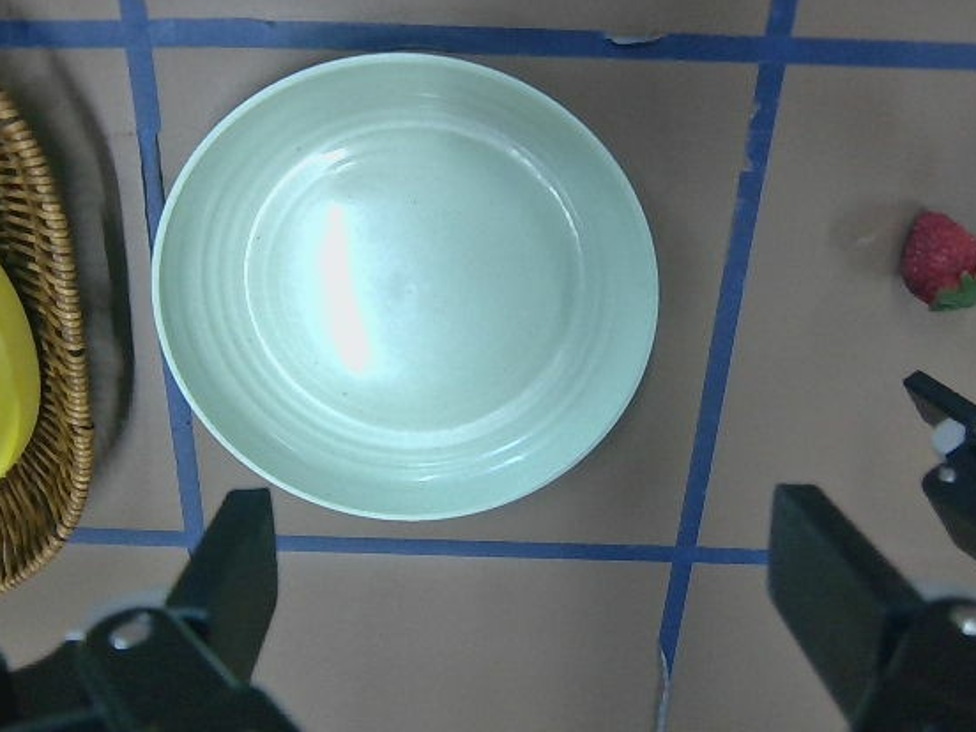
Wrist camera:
side-to-side offset of the strawberry at (948, 267) from fingertips
=> 170 millimeters right
how far till the fingertips are even with the strawberry at (948, 267)
=> 165 millimeters
up or down, tool frame, gripper line to the strawberry at (948, 267), how far
=> 20 millimeters up
